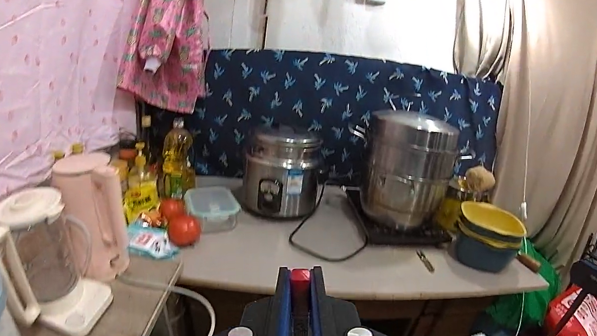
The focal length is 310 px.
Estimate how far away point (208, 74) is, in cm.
103.9
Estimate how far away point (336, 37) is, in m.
1.09
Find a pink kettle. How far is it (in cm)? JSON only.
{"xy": [93, 215], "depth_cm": 47.7}
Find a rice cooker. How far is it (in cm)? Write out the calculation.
Pixel: (282, 179)
Edge pixels: (277, 219), (285, 130)
Size in the image = √((285 − 277)² + (219 − 130)²) = 89 px
True size ≈ 26.8 cm
Depth = focal length × true size ÷ size in the image = 310 × 26.8 ÷ 89 = 93.3 cm
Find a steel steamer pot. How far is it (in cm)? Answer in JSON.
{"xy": [414, 168], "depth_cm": 78.4}
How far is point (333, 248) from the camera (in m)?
0.84
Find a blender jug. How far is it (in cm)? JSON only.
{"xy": [46, 261], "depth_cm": 36.1}
